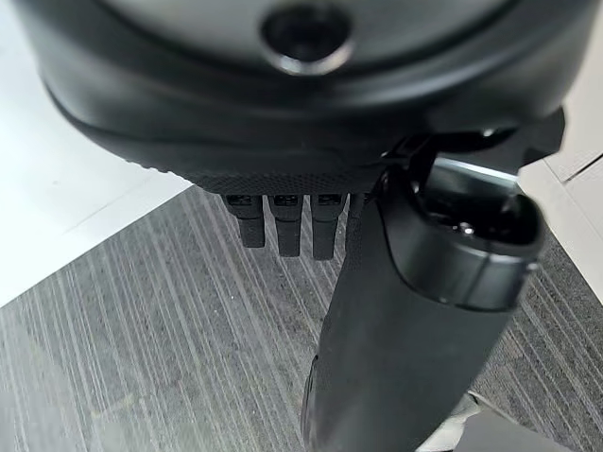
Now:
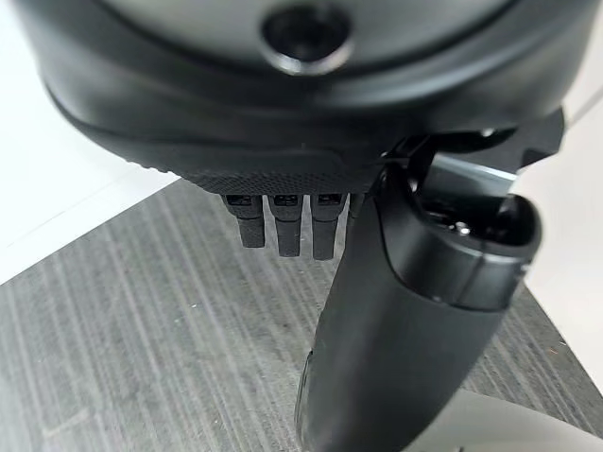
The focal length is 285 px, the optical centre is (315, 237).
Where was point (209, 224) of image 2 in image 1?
hidden
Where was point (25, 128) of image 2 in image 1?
hidden
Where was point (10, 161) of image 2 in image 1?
[59, 155]
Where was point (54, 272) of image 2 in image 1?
[100, 262]
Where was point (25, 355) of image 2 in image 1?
[75, 340]
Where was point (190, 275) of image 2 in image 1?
[227, 267]
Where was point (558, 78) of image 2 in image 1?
on the gripper
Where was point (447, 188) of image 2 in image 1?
on the gripper
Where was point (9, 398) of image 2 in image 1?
[60, 381]
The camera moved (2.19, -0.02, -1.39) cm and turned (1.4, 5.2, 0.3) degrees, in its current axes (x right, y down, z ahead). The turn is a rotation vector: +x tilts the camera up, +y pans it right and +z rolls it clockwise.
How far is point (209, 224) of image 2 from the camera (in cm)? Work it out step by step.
In image 1: hidden, so can't triangulate
Estimated depth ≈ 57.6 cm
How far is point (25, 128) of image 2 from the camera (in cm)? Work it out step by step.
In image 1: hidden, so can't triangulate
Estimated depth ≈ 46.0 cm
